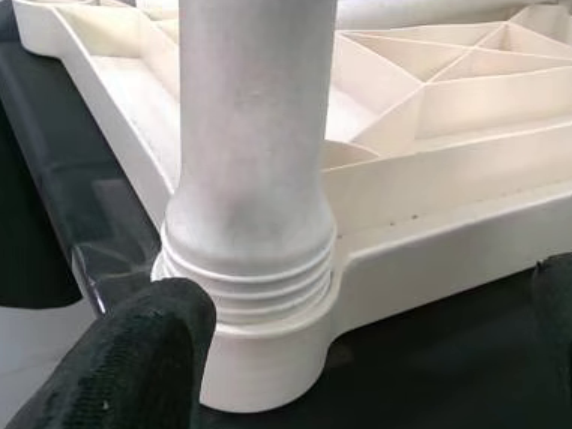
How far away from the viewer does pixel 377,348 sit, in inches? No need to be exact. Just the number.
8
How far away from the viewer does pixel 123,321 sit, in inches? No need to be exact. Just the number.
3
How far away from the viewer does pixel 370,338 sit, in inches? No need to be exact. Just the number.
9
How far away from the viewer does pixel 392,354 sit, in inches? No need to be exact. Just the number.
8
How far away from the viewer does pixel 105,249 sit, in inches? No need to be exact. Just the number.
10
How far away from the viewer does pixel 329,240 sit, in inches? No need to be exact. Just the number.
7
